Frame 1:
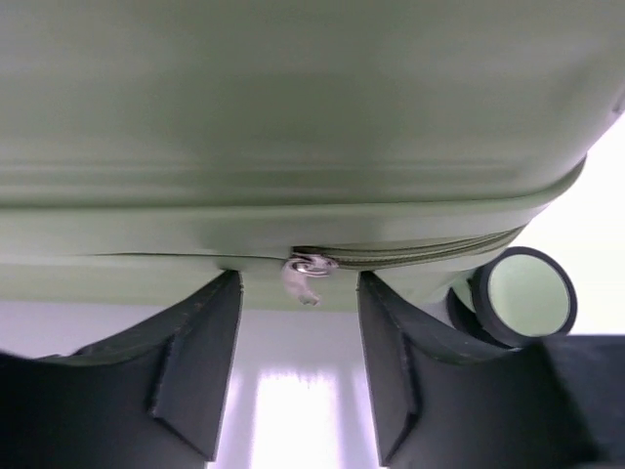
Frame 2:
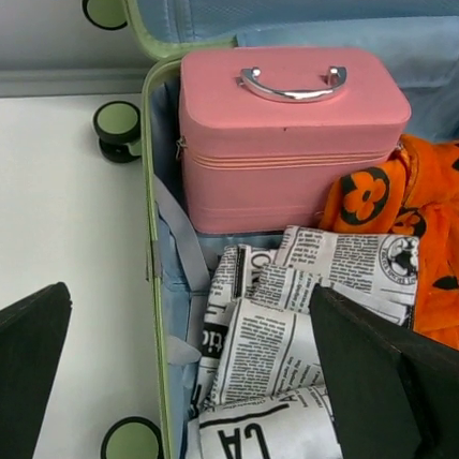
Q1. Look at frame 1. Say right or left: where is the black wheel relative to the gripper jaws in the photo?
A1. right

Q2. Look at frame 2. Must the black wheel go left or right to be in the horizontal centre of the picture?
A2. right

